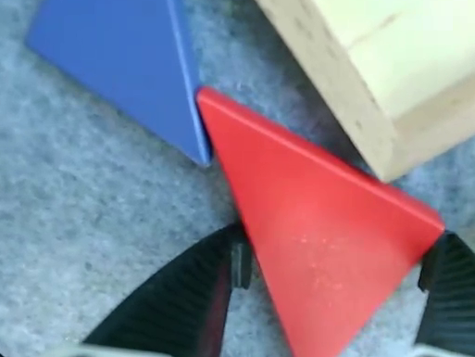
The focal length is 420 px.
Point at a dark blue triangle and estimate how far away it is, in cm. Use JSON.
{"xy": [123, 24], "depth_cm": 8.2}
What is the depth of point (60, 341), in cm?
13.3
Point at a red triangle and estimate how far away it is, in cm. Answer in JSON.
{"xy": [316, 223], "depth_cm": 10.0}
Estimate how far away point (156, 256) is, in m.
0.118
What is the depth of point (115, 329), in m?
0.078
